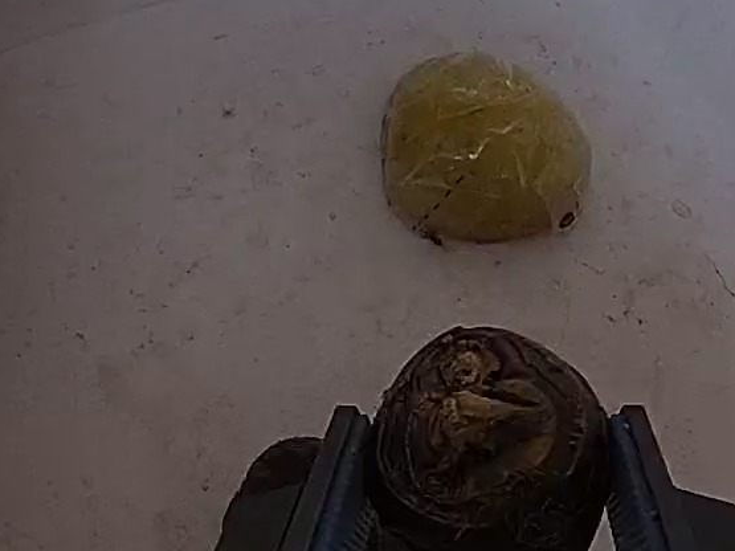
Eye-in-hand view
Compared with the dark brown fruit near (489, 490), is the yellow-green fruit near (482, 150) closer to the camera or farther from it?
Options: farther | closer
farther
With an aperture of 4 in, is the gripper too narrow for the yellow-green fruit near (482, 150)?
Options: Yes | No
No
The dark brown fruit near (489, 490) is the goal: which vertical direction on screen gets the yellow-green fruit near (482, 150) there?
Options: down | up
down
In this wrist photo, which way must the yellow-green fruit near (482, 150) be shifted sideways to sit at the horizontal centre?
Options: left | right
left
